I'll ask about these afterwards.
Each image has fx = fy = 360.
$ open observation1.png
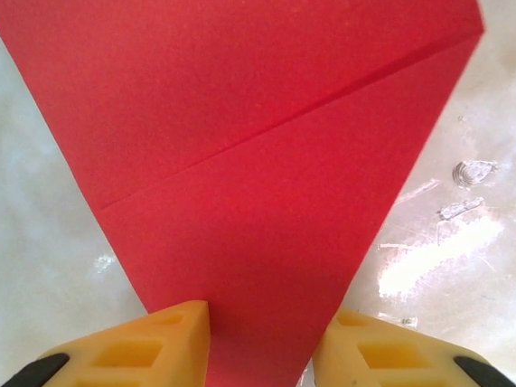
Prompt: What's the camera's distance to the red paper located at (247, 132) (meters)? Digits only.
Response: 0.078

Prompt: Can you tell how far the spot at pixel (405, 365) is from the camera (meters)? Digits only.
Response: 0.071

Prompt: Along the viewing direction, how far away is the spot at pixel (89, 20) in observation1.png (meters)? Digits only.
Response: 0.085

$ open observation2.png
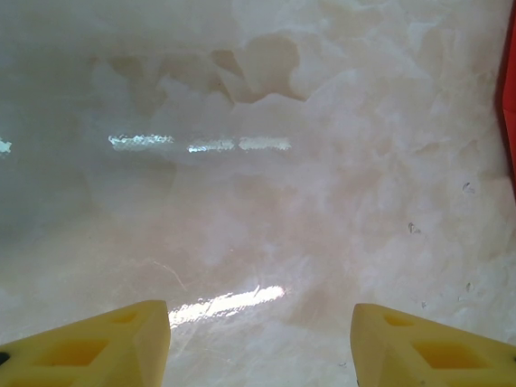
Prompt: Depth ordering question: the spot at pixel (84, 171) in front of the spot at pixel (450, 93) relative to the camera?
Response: yep

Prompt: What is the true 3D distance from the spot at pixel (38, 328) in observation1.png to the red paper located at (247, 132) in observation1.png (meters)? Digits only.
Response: 0.089

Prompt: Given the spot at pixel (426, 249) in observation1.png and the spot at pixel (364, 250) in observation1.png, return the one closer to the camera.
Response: spot at pixel (364, 250) in observation1.png

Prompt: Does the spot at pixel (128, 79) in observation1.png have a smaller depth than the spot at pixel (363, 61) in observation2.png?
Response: yep

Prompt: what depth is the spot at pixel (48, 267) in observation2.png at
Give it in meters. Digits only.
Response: 0.120

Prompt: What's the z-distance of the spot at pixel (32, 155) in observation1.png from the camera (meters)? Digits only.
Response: 0.099

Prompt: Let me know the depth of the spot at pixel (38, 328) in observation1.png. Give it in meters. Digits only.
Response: 0.107

